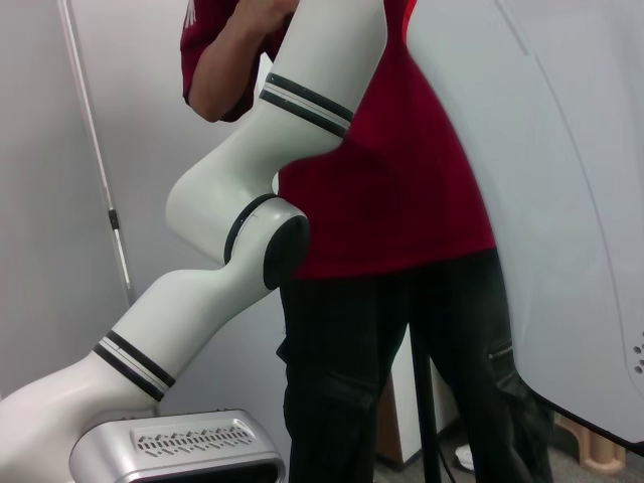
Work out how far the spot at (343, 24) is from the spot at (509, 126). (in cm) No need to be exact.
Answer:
16 centimeters
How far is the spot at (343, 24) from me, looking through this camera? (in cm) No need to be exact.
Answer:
42 centimeters
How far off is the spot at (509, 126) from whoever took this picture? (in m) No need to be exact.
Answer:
0.30 meters
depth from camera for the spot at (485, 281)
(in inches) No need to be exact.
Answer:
33 inches
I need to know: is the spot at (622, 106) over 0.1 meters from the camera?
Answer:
yes
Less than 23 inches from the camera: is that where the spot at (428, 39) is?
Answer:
yes
